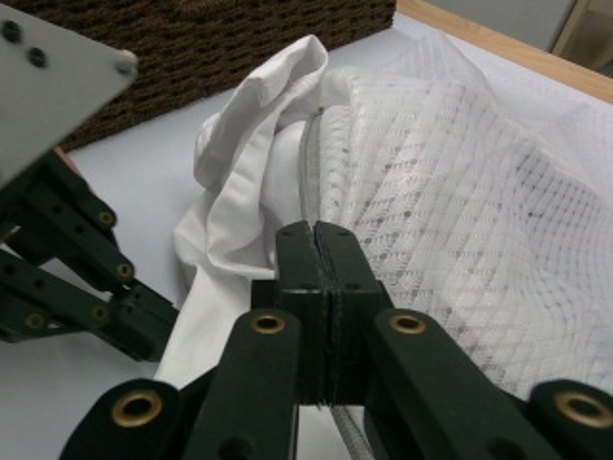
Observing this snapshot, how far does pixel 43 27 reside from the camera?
9.8 cm

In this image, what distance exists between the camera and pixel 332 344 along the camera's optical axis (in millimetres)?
81

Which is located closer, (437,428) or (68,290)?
(437,428)

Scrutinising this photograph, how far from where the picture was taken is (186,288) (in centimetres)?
21.3

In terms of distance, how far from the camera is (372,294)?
80mm

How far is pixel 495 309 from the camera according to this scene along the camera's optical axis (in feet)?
0.534

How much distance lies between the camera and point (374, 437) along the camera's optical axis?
7.0 centimetres

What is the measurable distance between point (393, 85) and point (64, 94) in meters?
0.143

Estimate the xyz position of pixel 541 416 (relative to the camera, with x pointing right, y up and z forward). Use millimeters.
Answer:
(30, -24, 56)

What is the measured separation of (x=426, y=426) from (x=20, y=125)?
0.098 metres

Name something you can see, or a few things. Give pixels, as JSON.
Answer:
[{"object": "mesh bag", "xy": [483, 221]}]

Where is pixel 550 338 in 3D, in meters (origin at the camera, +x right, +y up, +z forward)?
(0.095, -0.042, 0.170)

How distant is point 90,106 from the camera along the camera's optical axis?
0.103 metres

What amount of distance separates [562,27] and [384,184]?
140.5cm

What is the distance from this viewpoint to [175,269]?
22.1 cm

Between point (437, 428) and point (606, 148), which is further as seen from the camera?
point (606, 148)

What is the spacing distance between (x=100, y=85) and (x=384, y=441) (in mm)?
106

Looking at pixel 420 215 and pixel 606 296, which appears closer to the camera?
pixel 420 215
